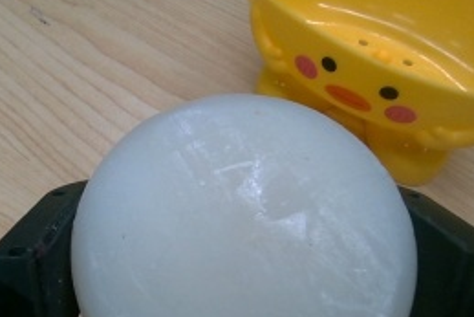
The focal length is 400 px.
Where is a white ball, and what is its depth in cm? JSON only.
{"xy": [244, 246], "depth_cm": 6.7}
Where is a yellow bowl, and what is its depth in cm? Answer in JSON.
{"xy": [436, 59], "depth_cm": 17.3}
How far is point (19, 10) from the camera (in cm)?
21.9
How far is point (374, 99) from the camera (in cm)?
13.0
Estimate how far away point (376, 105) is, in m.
0.131
